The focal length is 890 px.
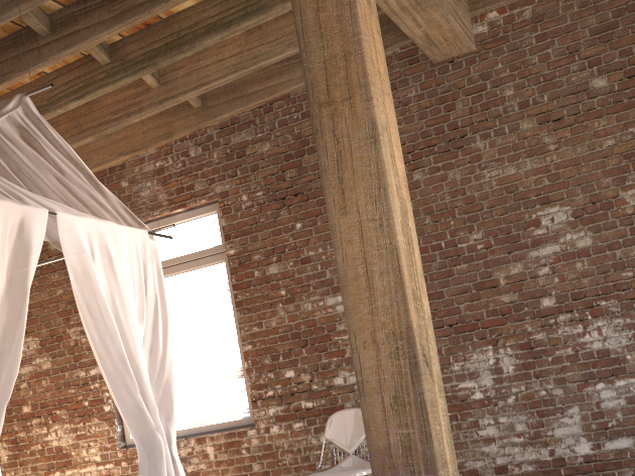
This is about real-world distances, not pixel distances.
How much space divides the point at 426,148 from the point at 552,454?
7.49ft

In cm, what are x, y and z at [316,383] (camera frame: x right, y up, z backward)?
(0, -108, -654)

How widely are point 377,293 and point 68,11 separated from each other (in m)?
2.96

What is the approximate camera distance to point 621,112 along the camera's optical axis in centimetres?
593

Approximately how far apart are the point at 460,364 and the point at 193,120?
2847 millimetres

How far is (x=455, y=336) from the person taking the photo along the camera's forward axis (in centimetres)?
618

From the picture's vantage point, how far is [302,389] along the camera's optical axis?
21.6ft

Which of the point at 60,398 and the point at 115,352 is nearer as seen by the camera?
the point at 115,352

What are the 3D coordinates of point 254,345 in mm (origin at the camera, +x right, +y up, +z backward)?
(-482, -821, -6786)

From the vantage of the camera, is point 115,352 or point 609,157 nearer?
point 115,352

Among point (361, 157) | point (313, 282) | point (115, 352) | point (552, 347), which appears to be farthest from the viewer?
point (313, 282)

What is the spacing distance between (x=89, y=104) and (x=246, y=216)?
1433 millimetres

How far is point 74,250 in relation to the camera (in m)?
4.45

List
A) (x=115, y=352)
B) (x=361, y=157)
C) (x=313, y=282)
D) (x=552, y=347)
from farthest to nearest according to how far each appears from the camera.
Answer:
(x=313, y=282) → (x=552, y=347) → (x=115, y=352) → (x=361, y=157)

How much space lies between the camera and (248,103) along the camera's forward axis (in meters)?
6.97

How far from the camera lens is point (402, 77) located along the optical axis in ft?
21.5

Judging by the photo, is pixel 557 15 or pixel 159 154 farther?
pixel 159 154

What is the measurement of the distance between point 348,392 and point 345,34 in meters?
3.25

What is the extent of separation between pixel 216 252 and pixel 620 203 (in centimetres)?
303

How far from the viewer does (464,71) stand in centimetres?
637

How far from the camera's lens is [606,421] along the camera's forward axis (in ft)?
18.7

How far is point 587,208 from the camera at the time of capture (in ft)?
19.5

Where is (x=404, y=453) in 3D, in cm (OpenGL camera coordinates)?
(36, -87, -353)
